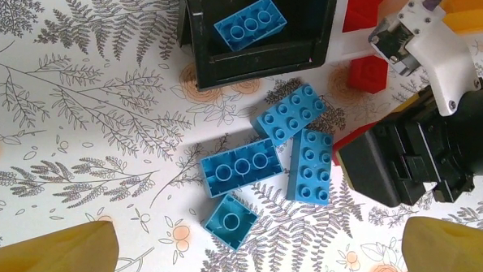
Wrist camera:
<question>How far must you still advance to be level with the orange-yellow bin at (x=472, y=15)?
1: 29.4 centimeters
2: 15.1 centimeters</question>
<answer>1</answer>
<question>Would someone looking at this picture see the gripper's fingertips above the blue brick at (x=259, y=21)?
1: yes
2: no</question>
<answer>2</answer>
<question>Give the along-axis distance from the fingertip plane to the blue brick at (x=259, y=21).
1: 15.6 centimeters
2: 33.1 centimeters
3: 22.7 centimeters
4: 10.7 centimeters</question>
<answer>3</answer>
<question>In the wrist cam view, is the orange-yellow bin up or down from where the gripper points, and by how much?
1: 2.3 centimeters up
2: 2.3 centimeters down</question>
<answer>1</answer>
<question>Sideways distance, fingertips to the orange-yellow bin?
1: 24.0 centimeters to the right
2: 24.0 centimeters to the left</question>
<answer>1</answer>
